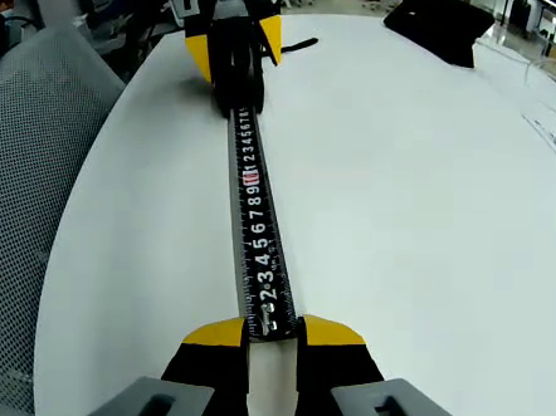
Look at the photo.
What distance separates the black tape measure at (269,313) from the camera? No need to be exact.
About 12 cm.

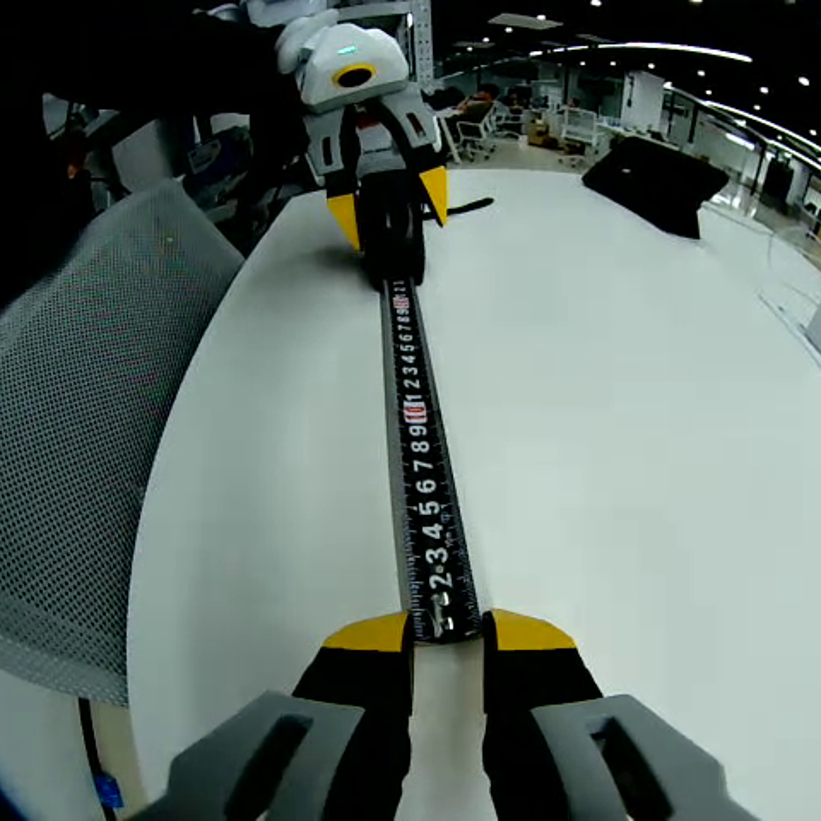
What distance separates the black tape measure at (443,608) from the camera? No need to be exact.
About 12 cm.

